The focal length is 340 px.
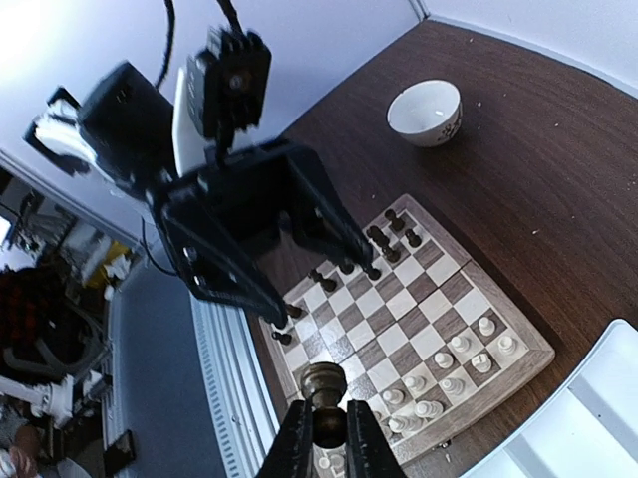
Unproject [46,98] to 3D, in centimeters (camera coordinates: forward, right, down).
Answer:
(52.7, -61.4, -30.6)

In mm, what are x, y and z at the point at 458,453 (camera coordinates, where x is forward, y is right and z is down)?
(282, 139, 225)

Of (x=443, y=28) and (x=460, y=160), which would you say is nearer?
(x=460, y=160)

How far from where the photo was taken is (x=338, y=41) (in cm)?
72.8

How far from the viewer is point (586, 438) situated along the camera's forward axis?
21.2 cm

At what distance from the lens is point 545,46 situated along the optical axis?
1.513 ft

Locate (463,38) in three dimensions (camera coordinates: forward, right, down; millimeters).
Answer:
(593, 295, -422)

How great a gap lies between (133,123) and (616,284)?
46.3 centimetres

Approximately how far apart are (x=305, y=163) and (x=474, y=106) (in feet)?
1.411

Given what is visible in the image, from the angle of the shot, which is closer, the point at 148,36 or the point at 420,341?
the point at 420,341

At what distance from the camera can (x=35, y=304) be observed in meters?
1.044

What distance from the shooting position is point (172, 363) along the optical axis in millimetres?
601

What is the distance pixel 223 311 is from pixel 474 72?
0.635m

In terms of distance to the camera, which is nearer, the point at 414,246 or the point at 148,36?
the point at 414,246

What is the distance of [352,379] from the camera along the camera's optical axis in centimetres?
36.8

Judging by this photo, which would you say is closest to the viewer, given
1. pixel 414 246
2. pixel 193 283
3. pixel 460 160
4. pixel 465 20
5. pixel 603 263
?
pixel 193 283

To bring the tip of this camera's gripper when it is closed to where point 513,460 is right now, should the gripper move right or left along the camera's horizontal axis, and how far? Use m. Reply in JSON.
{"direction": "right", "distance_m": 0.183}

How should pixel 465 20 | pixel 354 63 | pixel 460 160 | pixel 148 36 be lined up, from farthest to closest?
1. pixel 354 63
2. pixel 465 20
3. pixel 148 36
4. pixel 460 160

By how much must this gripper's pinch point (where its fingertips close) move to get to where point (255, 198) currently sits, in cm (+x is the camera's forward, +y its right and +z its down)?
(11.2, -4.4, -7.8)

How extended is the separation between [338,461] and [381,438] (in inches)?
12.52

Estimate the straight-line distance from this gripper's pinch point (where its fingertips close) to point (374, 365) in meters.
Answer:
0.290

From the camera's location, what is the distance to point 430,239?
1.314 ft

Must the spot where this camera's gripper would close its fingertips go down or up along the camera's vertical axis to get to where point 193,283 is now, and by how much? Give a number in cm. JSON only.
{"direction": "up", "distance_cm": 2.7}

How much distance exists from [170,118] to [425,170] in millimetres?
377

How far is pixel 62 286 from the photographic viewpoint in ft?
4.207

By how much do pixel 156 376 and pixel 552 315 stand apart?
713 millimetres

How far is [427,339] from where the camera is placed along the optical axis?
34.3 centimetres
